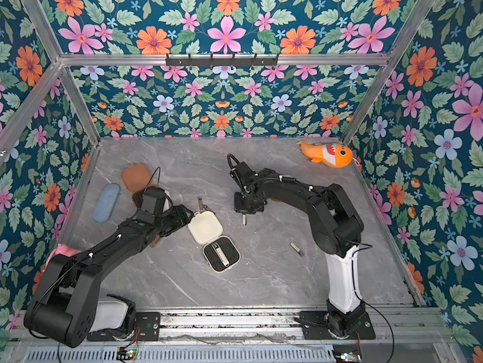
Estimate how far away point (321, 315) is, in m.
0.764
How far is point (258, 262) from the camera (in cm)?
87.5
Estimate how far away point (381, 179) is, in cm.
103.6
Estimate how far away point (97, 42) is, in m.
0.914
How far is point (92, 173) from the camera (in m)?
1.120
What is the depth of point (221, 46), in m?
0.932
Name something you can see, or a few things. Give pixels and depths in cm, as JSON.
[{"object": "small silver nail clipper", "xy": [298, 251], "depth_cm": 88.7}, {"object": "orange clownfish plush toy", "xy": [332, 154], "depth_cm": 106.1}, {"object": "brown nail clipper case", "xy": [135, 177], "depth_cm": 107.2}, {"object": "black hook rail", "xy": [188, 61], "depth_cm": 94.0}]
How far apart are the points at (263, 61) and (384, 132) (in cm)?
54.7
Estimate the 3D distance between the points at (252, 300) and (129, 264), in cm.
41.0
